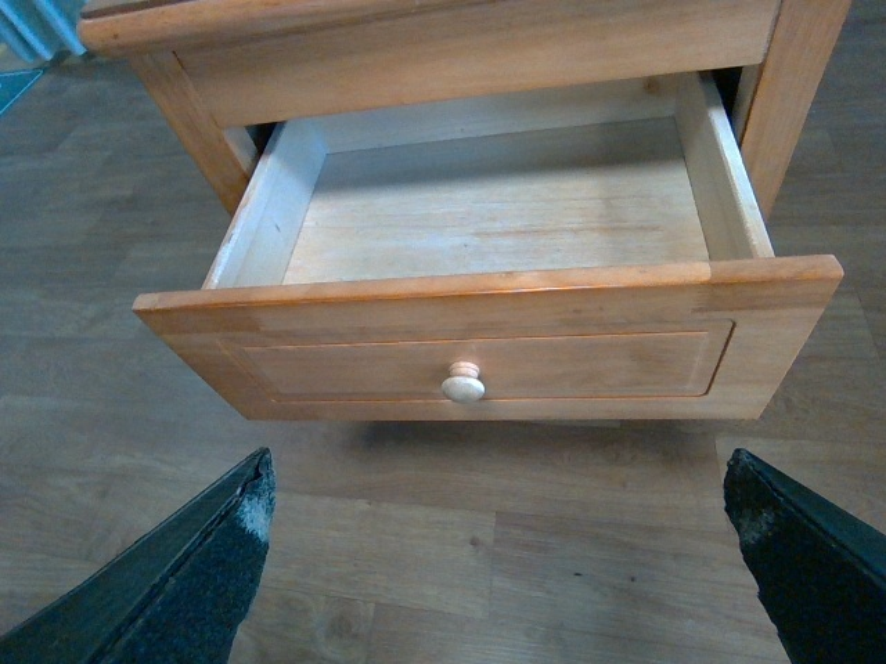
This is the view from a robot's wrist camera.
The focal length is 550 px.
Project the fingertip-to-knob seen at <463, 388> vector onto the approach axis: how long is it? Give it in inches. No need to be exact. 7 inches
